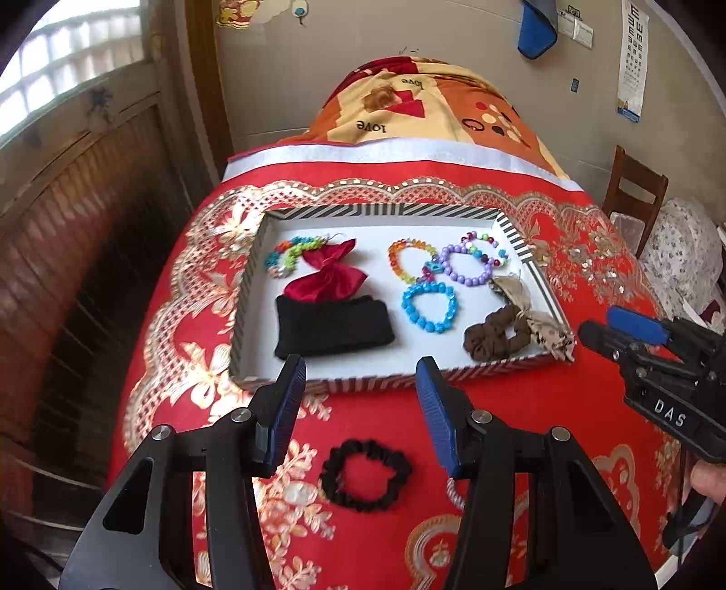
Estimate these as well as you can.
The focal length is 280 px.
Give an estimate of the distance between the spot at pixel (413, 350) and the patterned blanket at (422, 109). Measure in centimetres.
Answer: About 44.4 centimetres apart.
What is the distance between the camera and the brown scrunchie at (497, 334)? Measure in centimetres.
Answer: Looks like 23.6 centimetres.
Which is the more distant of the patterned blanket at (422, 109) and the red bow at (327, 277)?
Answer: The patterned blanket is the more distant one.
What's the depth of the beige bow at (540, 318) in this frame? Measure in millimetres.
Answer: I'd estimate 228 millimetres.
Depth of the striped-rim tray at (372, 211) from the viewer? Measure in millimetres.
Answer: Roughly 348 millimetres from the viewpoint.
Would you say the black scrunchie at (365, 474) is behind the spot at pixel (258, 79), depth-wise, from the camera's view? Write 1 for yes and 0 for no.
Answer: 0
